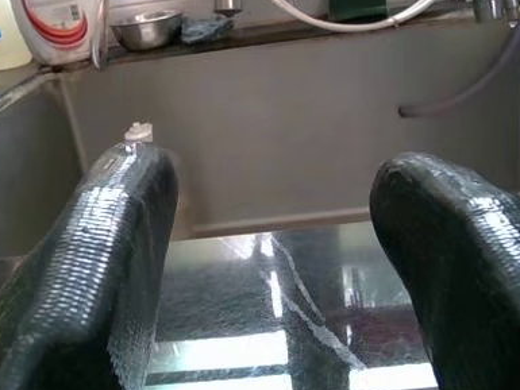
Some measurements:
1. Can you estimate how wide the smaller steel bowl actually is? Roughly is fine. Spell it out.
thirty-eight millimetres
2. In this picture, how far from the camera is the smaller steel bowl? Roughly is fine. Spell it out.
five hundred ninety-two millimetres
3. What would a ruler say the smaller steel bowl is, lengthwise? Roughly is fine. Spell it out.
seventy millimetres
